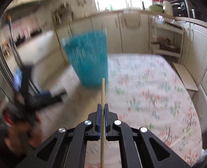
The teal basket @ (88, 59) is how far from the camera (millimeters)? I'd say 190 millimeters.
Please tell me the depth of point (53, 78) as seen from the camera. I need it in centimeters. Maybe 123.2 centimeters.
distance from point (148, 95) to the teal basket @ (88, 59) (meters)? About 0.181 meters.
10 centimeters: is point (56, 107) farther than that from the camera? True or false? true
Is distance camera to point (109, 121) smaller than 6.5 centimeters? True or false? false
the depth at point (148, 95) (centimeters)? Approximately 20.0 centimeters.
